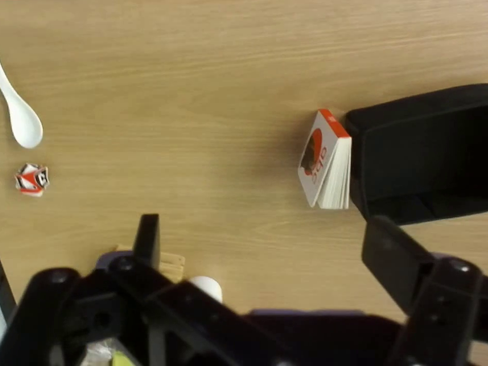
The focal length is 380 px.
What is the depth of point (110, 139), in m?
0.528
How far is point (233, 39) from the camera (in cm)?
45.0
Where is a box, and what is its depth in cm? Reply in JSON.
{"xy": [435, 106], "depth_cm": 41.9}
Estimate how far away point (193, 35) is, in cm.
45.3
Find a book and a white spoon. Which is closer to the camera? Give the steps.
Book: pixel (325, 163), depth ≈ 41.5 cm
White spoon: pixel (13, 101), depth ≈ 51.3 cm
Comparison: 41.5 < 51.3
Answer: book
